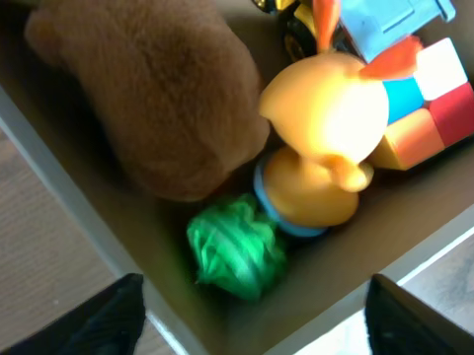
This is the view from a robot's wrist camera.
- forward gap from the gripper tips along the gripper's axis to the brown plush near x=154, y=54: 0.04 m.
- sideways and up-down end effector shift to the brown plush: Left 0.03 m, up 0.06 m.
